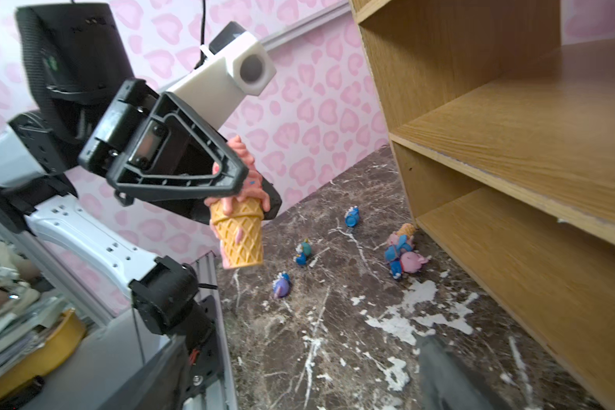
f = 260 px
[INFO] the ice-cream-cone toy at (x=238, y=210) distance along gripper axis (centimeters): 7
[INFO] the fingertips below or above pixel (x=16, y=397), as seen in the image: above
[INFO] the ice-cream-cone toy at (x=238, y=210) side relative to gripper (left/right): left
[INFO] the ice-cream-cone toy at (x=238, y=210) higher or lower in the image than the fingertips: higher
